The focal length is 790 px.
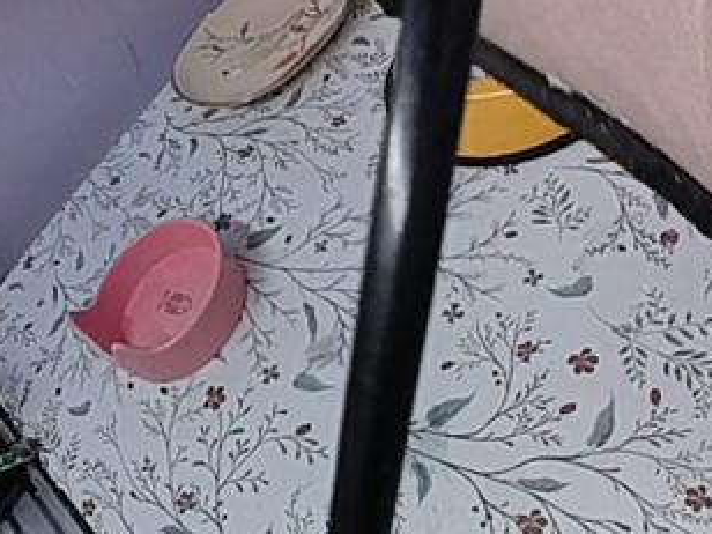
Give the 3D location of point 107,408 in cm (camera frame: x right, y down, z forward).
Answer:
(-19.3, 10.9, 58.6)

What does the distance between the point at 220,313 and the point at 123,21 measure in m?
0.450

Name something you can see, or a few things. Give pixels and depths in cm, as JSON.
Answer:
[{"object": "black pole", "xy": [412, 202], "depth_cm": 6.3}]

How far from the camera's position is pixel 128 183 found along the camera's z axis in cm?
74.5

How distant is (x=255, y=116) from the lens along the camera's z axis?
0.706 meters

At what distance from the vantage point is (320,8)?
0.739 m

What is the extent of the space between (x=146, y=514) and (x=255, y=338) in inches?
5.74

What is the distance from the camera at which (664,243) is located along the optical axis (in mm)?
447

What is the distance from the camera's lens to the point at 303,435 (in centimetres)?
49.0

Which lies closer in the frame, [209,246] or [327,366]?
[327,366]

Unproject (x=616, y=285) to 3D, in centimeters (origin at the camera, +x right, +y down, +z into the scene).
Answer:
(15.3, 1.0, 44.8)

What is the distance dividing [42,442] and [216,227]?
229 mm

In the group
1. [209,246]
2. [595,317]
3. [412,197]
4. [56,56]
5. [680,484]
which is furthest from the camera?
[56,56]

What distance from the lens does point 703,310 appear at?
0.412 meters

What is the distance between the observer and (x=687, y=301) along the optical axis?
16.52 inches

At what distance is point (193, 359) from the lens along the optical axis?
1.820ft

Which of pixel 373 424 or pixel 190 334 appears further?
pixel 190 334

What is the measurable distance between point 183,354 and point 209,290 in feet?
0.165
